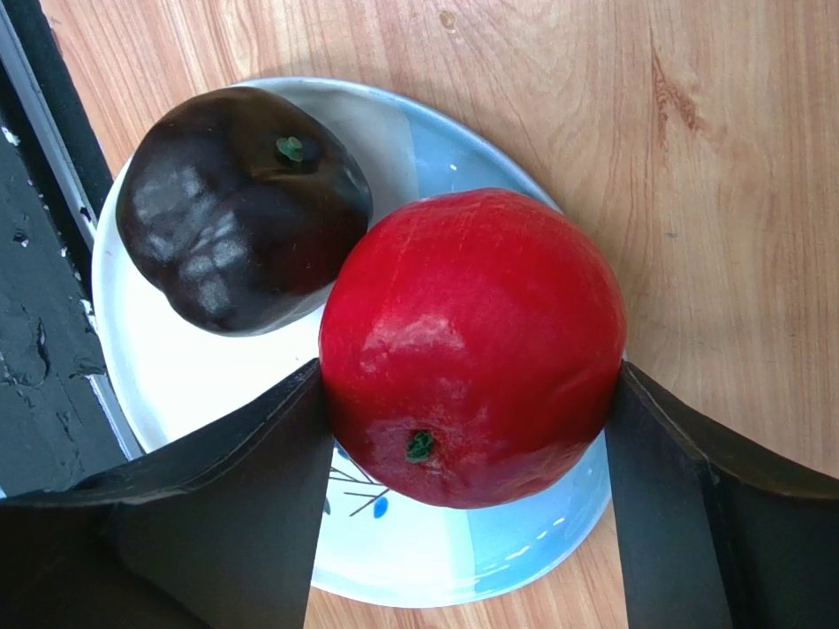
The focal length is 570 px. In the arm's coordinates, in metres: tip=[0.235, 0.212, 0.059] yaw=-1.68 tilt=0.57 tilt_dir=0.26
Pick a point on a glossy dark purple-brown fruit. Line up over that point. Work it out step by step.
Glossy dark purple-brown fruit: at (240, 206)
Spot straight below the gripper: (464, 374)
Offset right in the image ≈ -0.051 m
Offset up in the image ≈ 0.045 m
Image right, in the arm's axes = (cos(yaw), sin(yaw)) = (cos(-1.68), sin(-1.68)) = (-0.109, -0.994)
Image up, in the arm's axes = (-sin(yaw), cos(yaw)) = (0.994, -0.109)
Move = offset right × image right + offset up × image up = -0.051 × (-0.109, -0.994) + 0.045 × (0.994, -0.109) = (0.050, 0.046) m
Target = tip + move = (0.235, 0.212) + (0.050, 0.046) = (0.285, 0.258) m
Length of the move = √(0.050² + 0.046²) = 0.068 m
Lined up to begin with (within 0.02 m)? 0.068 ≥ 0.02, so no
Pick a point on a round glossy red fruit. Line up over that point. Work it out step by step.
Round glossy red fruit: at (474, 344)
Spot straight below the gripper: (464, 374)
Offset right in the image ≈ 0.009 m
Offset up in the image ≈ 0.020 m
Image right, in the arm's axes = (cos(yaw), sin(yaw)) = (cos(-1.68), sin(-1.68)) = (-0.109, -0.994)
Image up, in the arm's axes = (-sin(yaw), cos(yaw)) = (0.994, -0.109)
Move = offset right × image right + offset up × image up = 0.009 × (-0.109, -0.994) + 0.020 × (0.994, -0.109) = (0.019, -0.011) m
Target = tip + move = (0.235, 0.212) + (0.019, -0.011) = (0.254, 0.201) m
Length of the move = √(0.019² + (-0.011)²) = 0.022 m
Lined up to begin with (within 0.02 m)? 0.022 ≥ 0.02, so no
